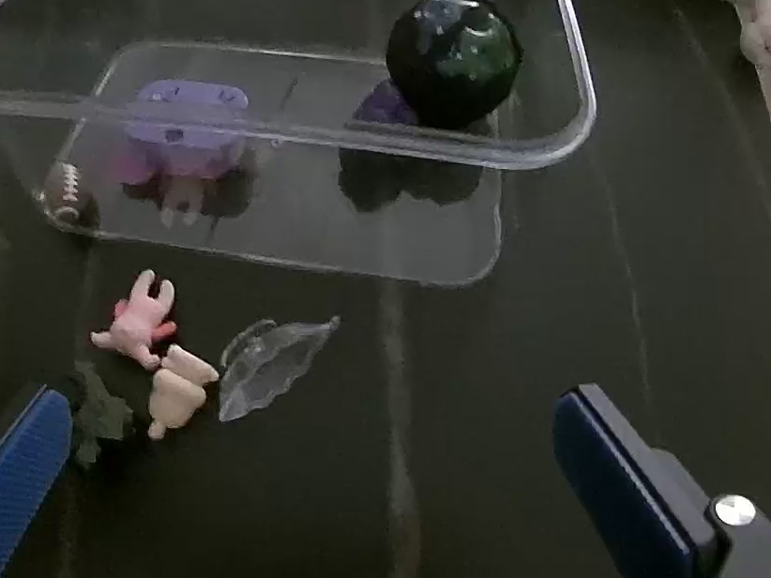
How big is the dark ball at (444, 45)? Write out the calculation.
Real size ≈ 6.1 cm
Endpoints: (416, 4), (492, 113)
Apparent size = sqrt((492 - 416)^2 + (113 - 4)^2) = 133 px
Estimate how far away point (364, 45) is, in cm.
31.2
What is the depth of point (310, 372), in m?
0.22
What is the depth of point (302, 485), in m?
0.20
